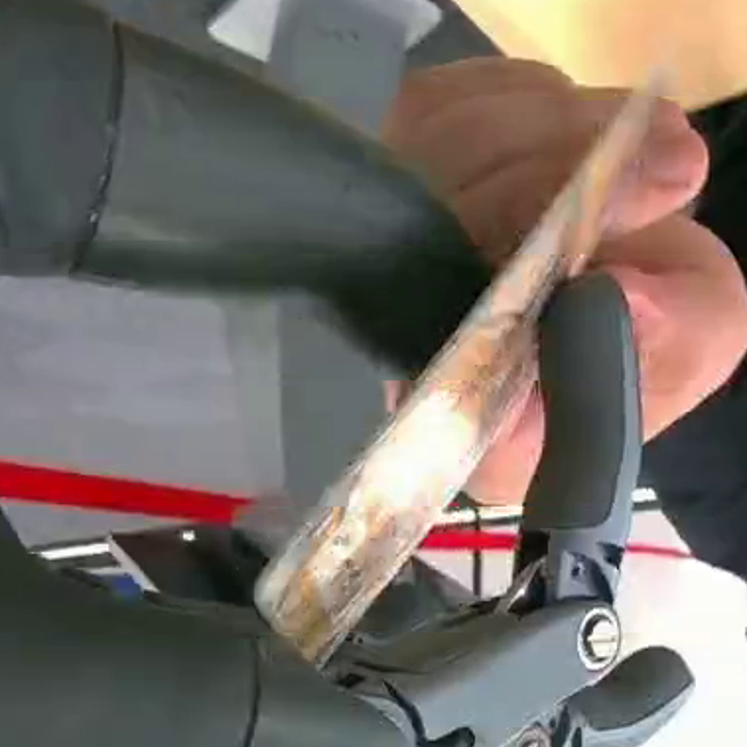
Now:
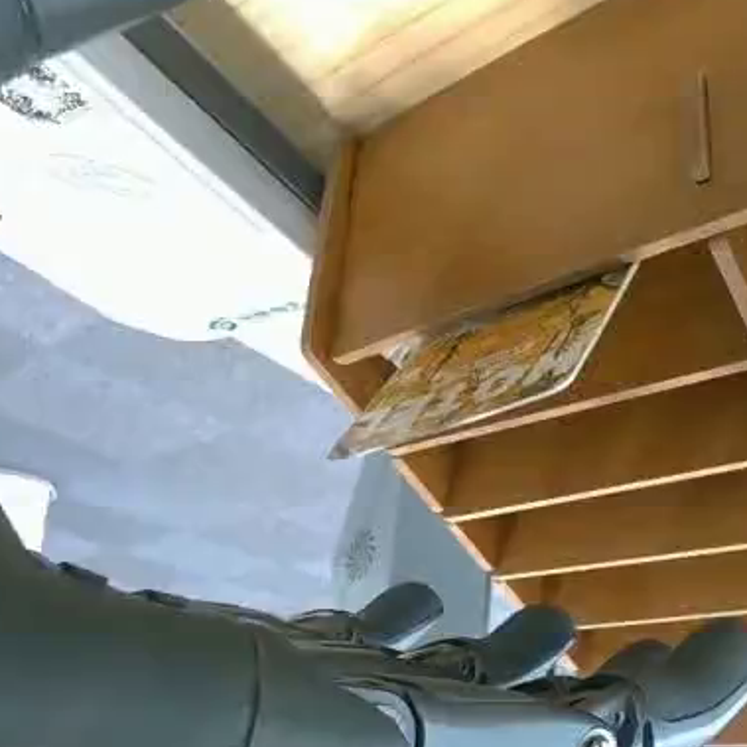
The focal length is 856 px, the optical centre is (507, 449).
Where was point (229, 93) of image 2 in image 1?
out of view
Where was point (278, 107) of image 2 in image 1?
out of view
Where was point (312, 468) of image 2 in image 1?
hidden
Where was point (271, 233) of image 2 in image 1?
out of view
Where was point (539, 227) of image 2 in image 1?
out of view
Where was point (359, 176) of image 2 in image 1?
out of view
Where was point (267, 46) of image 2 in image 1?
out of view
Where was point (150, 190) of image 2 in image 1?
out of view
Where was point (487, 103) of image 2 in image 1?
out of view
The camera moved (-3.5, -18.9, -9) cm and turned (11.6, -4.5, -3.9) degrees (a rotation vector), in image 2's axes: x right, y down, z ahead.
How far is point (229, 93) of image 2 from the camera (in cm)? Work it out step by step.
Same point in image 1: out of view, so can't triangulate
Depth by eye ≈ 20.8 cm
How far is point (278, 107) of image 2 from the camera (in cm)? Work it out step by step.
Same point in image 1: out of view, so can't triangulate
Depth by eye ≈ 22.4 cm
